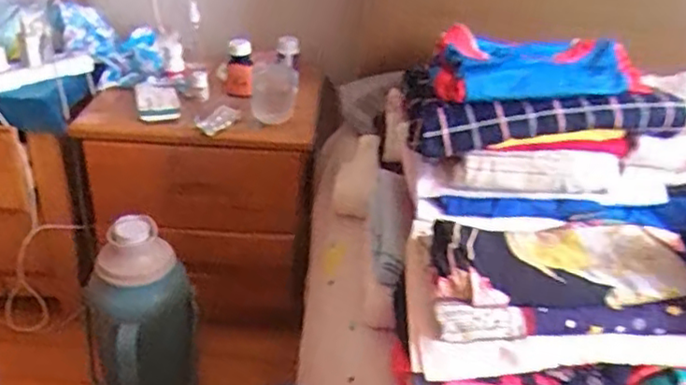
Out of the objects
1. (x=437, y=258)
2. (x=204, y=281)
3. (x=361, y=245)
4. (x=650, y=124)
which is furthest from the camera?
(x=204, y=281)

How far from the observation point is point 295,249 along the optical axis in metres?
1.204

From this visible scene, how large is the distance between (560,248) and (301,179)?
534 millimetres

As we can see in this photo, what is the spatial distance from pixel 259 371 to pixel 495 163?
0.748m

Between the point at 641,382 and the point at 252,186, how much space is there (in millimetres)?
713

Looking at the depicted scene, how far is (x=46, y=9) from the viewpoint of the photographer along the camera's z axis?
1.220 metres

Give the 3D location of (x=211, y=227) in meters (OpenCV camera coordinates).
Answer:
(-0.237, 0.063, 1.180)

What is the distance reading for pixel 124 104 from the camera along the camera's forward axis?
1.195 meters

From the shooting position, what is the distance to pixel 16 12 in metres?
1.147

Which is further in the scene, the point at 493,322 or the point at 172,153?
the point at 172,153

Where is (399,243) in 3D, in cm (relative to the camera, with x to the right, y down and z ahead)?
(6.9, 6.2, 80.2)

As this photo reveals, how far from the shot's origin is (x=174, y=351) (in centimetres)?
100.7

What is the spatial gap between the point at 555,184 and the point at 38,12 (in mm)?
952

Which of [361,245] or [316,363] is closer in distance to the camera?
[316,363]

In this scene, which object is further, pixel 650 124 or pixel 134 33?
pixel 134 33

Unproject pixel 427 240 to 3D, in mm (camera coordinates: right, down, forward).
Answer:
(94, 54, 732)

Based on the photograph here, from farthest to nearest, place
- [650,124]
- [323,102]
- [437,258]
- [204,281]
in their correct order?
1. [323,102]
2. [204,281]
3. [650,124]
4. [437,258]

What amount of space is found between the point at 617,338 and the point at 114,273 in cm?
68.6

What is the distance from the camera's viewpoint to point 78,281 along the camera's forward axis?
1247 millimetres

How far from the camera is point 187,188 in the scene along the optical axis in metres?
1.151

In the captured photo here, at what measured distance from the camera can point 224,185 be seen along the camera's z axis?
44.92 inches

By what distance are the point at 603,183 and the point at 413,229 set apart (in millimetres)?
248

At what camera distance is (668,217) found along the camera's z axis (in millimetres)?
795
